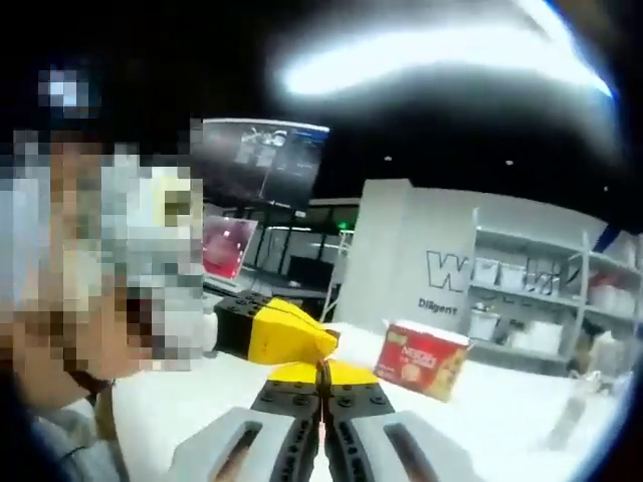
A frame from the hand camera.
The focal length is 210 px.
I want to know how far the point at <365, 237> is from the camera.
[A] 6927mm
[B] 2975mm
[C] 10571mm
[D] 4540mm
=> [B] 2975mm
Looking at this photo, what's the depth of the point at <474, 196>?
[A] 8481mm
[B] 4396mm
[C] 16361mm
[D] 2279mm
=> [D] 2279mm
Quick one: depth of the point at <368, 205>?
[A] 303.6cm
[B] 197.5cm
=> [A] 303.6cm
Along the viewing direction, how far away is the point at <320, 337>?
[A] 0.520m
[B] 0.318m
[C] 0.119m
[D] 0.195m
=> [C] 0.119m
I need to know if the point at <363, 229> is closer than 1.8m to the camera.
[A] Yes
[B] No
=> [B] No
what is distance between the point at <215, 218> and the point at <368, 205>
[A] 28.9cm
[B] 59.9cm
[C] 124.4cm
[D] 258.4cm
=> [D] 258.4cm
